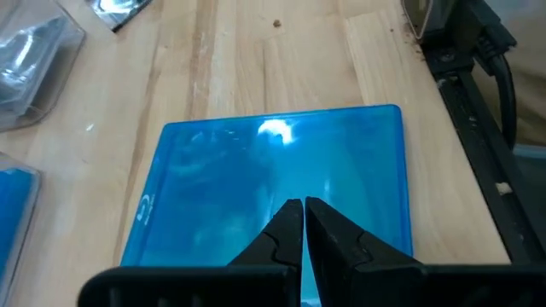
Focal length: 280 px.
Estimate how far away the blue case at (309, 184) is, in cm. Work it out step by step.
True size ≈ 17.4 cm
Endpoints: (143, 194), (406, 179)
Size in the image = √((406 − 143)² + (194 − 179)²) = 263 px
Distance = focal length × true size ÷ size in the image = 280 × 17.4 ÷ 263 = 18.5 cm
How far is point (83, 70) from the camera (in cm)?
31.4
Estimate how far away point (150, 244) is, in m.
0.178
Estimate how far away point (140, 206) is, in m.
0.195
